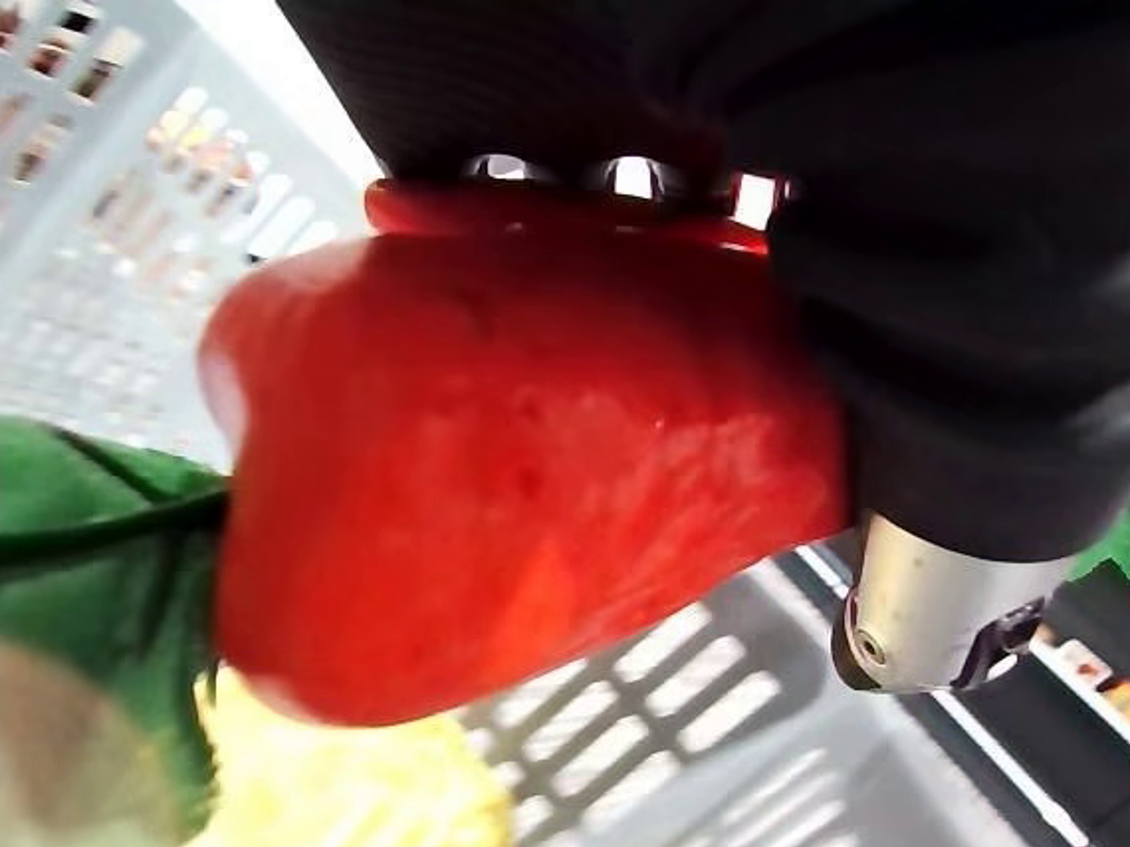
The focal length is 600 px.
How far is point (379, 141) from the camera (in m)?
0.076
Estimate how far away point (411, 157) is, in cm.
7.8
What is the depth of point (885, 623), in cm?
10.0
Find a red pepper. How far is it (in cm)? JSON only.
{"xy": [516, 437], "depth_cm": 5.8}
